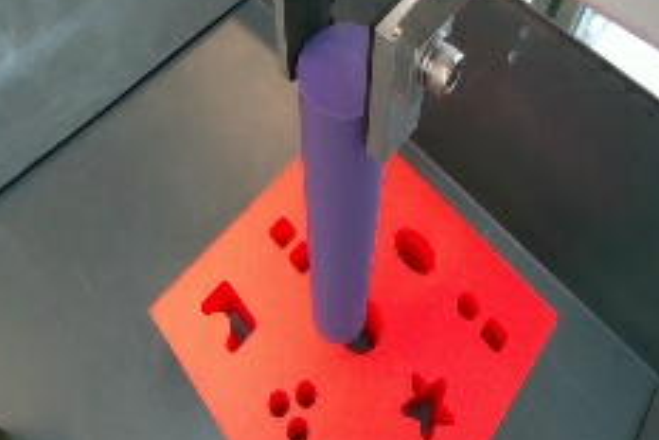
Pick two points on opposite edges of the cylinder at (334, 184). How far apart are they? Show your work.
True span ≈ 3.1 cm
Endpoints: (303, 186), (383, 181)
Apparent span = √((383 − 303)² + (186 − 181)²) = 80 px
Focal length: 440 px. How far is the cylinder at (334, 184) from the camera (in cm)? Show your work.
Distance = focal length × true span ÷ apparent span = 440 × 3.1 ÷ 80 = 17.1 cm
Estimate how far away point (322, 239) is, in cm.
19.5
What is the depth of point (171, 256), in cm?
42.4
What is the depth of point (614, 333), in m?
0.392
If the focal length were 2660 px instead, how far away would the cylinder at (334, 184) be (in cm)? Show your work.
Distance = focal length × true span ÷ apparent span = 2660 × 3.1 ÷ 80 = 103.1 cm
